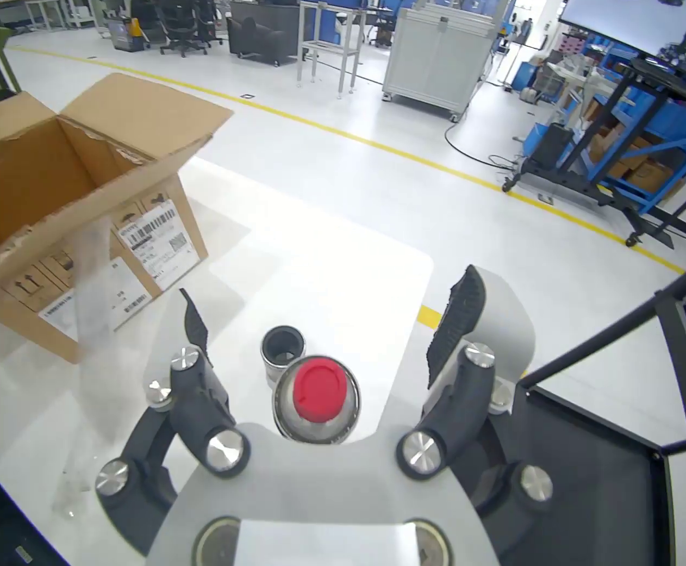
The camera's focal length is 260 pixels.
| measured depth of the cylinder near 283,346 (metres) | 0.30 |
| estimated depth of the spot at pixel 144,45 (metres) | 3.16 |
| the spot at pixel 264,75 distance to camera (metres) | 2.95 |
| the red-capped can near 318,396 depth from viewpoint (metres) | 0.16 |
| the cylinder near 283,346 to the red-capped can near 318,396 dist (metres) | 0.15 |
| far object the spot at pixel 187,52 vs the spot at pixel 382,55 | spot at pixel 382,55 |
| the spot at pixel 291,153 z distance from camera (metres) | 1.89 |
